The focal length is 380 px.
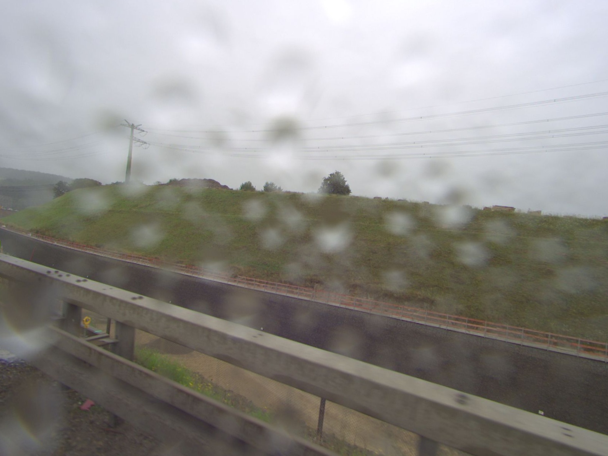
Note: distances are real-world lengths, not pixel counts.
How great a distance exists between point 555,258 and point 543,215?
13122mm

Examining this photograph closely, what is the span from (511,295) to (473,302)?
3865 mm

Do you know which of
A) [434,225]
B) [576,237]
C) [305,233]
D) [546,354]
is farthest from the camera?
[305,233]

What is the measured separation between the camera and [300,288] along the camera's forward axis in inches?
1962

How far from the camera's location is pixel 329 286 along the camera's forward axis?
48.5m

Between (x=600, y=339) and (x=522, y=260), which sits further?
(x=522, y=260)

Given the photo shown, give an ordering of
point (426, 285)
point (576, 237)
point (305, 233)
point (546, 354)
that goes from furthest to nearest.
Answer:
point (305, 233), point (576, 237), point (426, 285), point (546, 354)

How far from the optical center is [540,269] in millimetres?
42380

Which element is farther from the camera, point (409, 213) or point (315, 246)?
point (409, 213)

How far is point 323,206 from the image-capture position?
7379 centimetres

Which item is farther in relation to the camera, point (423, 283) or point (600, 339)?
point (423, 283)

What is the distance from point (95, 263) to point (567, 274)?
79398mm

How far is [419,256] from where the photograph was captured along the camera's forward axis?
49530 millimetres

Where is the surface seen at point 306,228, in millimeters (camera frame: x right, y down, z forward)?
(299, 152, 63877)

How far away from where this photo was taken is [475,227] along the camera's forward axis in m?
55.4

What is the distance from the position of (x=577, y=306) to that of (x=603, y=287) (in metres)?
4.13

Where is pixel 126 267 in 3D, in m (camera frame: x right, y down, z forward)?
(-33.09, 7.05, 69.22)

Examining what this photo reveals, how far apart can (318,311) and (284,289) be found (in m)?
8.09

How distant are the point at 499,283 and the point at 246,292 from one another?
30.8 metres

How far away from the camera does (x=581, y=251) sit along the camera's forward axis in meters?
43.6

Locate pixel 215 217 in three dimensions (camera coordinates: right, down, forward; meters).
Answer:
(-18.82, -2.03, 79.18)

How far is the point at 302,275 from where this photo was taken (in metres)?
51.2

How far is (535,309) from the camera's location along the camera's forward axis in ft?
124
